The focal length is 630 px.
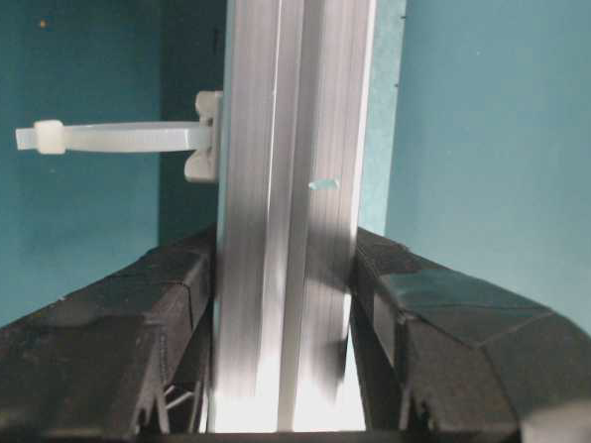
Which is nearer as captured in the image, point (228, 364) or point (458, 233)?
point (228, 364)

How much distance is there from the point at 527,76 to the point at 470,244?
5.2 centimetres

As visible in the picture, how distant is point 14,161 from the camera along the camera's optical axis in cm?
18.4

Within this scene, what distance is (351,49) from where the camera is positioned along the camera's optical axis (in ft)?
0.394

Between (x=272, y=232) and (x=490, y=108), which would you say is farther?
(x=490, y=108)

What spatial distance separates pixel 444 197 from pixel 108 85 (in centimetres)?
10.4

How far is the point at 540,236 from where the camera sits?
19.5 cm

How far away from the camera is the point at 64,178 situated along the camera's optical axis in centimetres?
18.6

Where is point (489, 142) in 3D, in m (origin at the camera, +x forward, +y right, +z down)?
(0.187, 0.057, -0.023)

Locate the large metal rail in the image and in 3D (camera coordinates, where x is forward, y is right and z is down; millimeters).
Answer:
(295, 212), at (125, 0, -2)

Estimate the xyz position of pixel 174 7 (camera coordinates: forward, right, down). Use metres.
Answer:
(0.174, -0.034, -0.059)

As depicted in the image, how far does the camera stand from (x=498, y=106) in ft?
0.606

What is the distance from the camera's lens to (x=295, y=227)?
0.126 m

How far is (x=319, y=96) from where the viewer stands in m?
0.121

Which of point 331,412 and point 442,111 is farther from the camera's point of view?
point 442,111

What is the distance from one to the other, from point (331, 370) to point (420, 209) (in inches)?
2.97

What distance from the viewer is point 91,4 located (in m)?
0.172

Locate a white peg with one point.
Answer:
(116, 138)

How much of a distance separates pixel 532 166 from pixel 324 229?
9.3 centimetres
